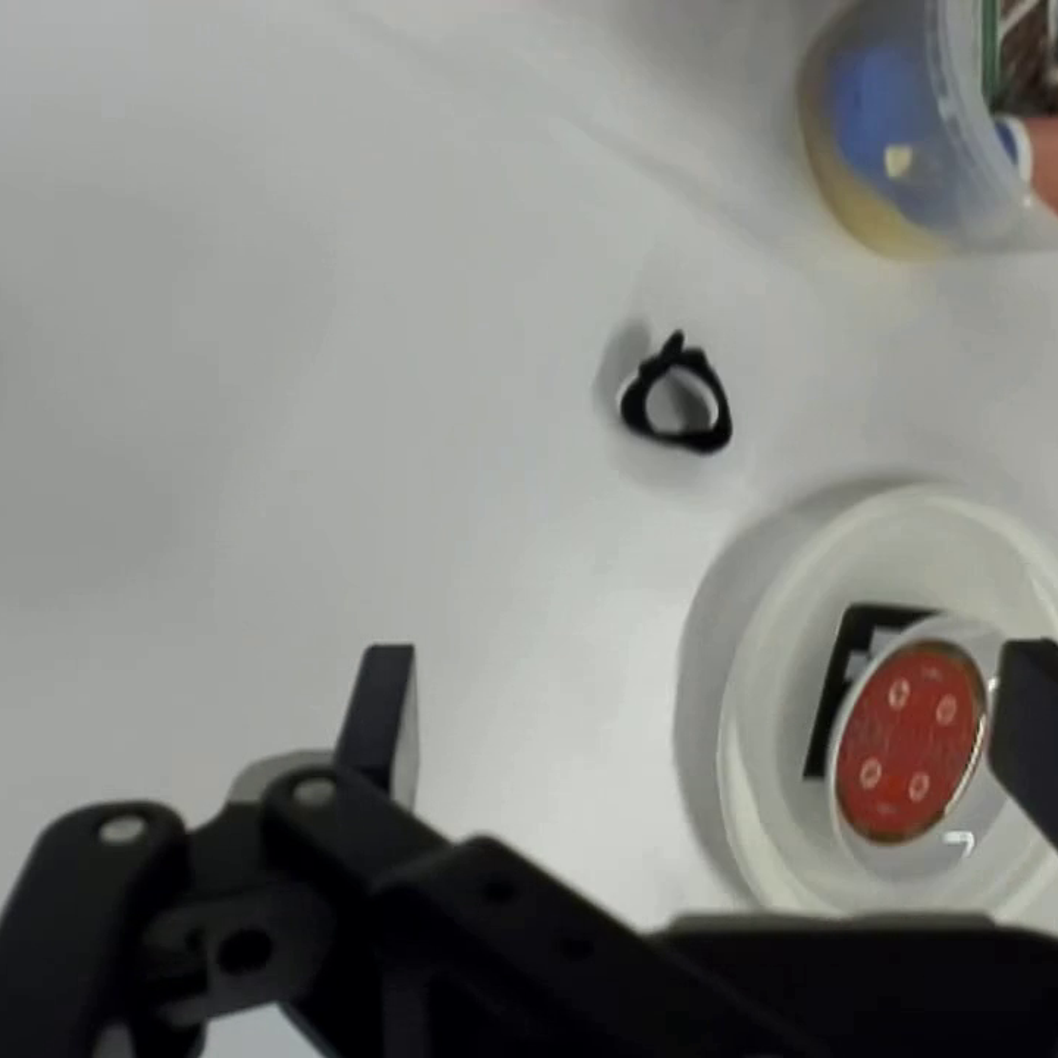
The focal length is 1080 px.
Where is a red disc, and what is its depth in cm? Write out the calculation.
Pixel: (908, 736)
Edges: (865, 837), (955, 647)
Apparent size = sqrt((955 - 865)^2 + (837 - 647)^2) = 210 px
Physical size: about 6.2 cm
Distance from the camera = focal length * physical size / apparent size = 1080 * 6.2 / 210 = 31.9 cm
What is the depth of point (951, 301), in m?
0.349
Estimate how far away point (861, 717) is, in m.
0.310
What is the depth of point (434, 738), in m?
0.289
